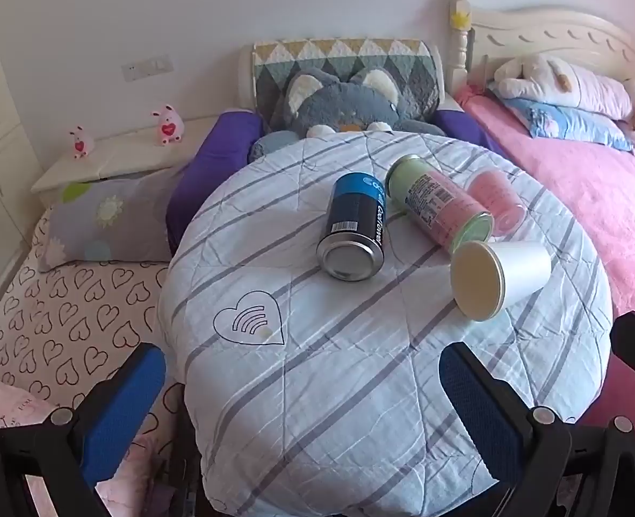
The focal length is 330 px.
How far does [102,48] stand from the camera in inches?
40.90

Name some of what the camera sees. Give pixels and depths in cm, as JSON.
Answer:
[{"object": "heart-print bed", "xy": [65, 320], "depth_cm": 81.5}, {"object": "striped cloth", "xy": [361, 406], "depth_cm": 24.0}, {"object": "white paper cup", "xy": [500, 276], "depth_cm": 24.5}]

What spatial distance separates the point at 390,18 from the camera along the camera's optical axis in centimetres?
102.5

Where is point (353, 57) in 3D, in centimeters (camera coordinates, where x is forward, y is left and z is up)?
(101.5, -13.7, 70.6)

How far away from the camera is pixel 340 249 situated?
0.304 m

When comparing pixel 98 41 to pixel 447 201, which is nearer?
pixel 447 201

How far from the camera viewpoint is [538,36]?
94.7 cm

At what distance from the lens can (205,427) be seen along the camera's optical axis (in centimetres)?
26.9

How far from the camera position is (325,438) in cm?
22.4

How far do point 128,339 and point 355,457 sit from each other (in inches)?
30.76

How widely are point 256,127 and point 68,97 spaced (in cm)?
112.3

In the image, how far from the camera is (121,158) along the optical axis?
3.818 ft

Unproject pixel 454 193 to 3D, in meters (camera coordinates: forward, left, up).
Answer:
(0.331, -0.148, 0.069)

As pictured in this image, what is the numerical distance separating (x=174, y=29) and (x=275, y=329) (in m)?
1.366

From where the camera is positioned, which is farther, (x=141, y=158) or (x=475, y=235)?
(x=141, y=158)

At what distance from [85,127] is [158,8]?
0.737 metres

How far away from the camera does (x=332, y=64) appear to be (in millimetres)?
1017

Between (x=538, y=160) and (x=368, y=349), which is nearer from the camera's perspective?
(x=368, y=349)
